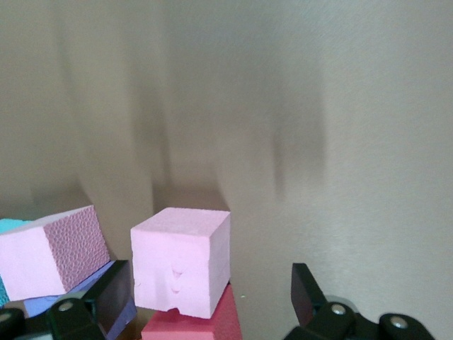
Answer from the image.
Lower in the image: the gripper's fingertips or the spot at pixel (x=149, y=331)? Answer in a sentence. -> In the image, the spot at pixel (x=149, y=331) appears lower than the gripper's fingertips.
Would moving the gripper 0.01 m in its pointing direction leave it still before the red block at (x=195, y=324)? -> yes
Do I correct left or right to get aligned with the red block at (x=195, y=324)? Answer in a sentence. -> In the photo, the red block at (x=195, y=324) is found to the left of the gripper.
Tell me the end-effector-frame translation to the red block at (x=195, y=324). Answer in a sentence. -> The TCP reaches the red block at (x=195, y=324) after a tool-frame translation of 0.013 m left, 0.046 m down and 0.023 m forward.
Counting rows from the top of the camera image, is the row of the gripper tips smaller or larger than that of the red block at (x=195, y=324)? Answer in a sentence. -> The row number is smaller for the gripper tips.
